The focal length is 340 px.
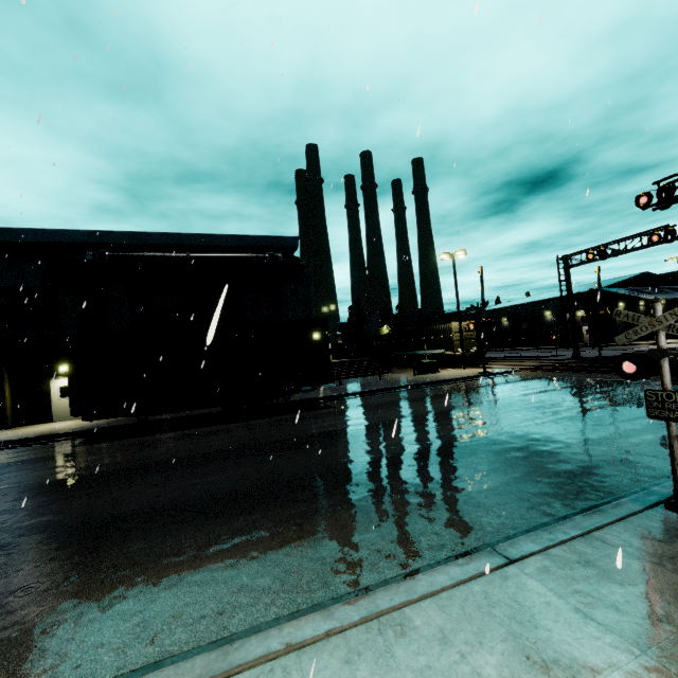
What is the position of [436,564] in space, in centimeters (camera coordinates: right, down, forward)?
(123, 282, 425)

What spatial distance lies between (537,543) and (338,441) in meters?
7.03

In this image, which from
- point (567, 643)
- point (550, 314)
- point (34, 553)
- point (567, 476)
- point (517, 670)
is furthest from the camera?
point (550, 314)

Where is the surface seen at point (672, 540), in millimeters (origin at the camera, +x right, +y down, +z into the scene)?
(3922, 2375, 3990)

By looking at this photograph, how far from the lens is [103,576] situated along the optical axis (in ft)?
15.6

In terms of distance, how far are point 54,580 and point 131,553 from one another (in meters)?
0.93

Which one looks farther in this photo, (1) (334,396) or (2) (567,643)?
(1) (334,396)

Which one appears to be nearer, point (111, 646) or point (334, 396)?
point (111, 646)

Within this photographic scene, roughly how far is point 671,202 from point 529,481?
16728 mm

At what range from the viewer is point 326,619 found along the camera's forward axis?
10.7 ft

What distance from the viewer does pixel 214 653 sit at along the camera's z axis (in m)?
3.00

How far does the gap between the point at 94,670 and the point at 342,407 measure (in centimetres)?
1386

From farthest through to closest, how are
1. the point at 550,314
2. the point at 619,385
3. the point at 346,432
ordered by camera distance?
the point at 550,314
the point at 619,385
the point at 346,432

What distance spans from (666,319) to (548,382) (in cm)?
1607

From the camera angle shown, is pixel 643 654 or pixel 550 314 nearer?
pixel 643 654

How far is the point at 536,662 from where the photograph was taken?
8.76 feet

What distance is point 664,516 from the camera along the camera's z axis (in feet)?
14.8

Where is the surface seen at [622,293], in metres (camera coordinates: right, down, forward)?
(38.35, -6.09, 45.88)

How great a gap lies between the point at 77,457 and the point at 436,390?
16816mm

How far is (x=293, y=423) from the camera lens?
555 inches

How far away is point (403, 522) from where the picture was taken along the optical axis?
5.45 meters

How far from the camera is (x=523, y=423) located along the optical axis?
10805mm

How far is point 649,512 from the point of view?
15.2 feet
